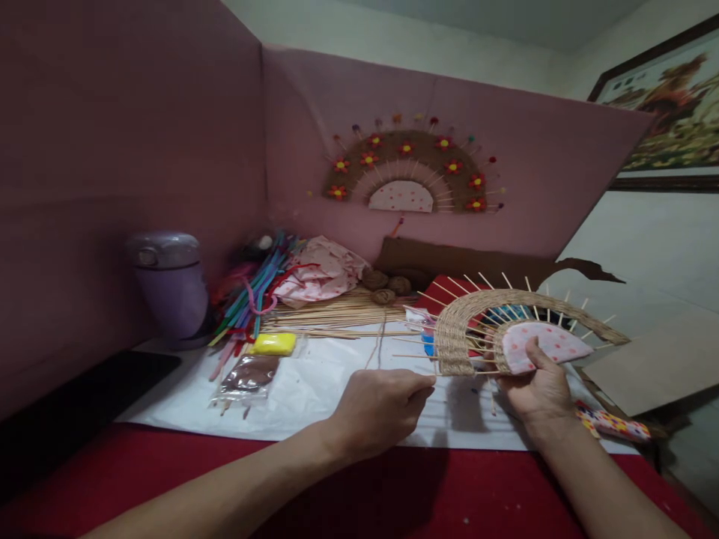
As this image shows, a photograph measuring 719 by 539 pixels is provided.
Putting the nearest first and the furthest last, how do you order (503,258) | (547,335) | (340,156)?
1. (547,335)
2. (340,156)
3. (503,258)

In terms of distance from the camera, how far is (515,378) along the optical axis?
303 mm

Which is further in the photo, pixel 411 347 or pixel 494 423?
pixel 411 347

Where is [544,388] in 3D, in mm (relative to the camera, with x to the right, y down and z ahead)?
(221, 190, 253)

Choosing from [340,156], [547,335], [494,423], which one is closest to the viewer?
[494,423]

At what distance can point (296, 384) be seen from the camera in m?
0.335

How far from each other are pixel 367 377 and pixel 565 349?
11.64 inches

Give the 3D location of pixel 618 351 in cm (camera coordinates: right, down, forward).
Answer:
(132.9, 55.8, 104.1)

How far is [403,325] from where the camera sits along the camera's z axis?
48.9cm

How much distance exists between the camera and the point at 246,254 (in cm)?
55.0

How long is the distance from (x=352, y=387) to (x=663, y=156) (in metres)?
1.943

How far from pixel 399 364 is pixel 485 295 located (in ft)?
0.718

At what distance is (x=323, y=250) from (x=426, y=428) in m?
0.487

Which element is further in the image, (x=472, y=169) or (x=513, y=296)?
(x=472, y=169)

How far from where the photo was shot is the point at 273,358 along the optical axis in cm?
37.1

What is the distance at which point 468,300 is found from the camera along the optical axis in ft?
1.255

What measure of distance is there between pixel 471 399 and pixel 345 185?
1.909 ft

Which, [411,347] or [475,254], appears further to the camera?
[475,254]

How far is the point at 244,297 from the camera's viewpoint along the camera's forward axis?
44.1 cm

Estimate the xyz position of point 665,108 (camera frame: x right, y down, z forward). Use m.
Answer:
(1.565, -1.104, 1.017)

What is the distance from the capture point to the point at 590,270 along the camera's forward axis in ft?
1.798

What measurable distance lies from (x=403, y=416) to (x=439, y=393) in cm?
16.3

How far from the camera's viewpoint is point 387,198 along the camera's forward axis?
0.538 meters
